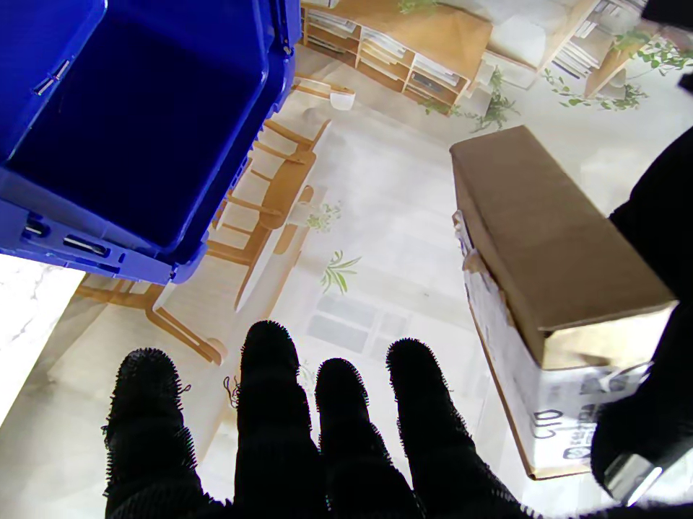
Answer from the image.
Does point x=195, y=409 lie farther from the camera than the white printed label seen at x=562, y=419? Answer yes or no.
yes
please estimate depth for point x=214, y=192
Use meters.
0.315 m
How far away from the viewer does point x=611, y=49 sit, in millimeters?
968 mm
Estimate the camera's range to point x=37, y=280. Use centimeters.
38.4 cm
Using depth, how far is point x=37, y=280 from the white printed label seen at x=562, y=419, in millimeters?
443 mm
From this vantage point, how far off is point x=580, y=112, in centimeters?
87.5 cm
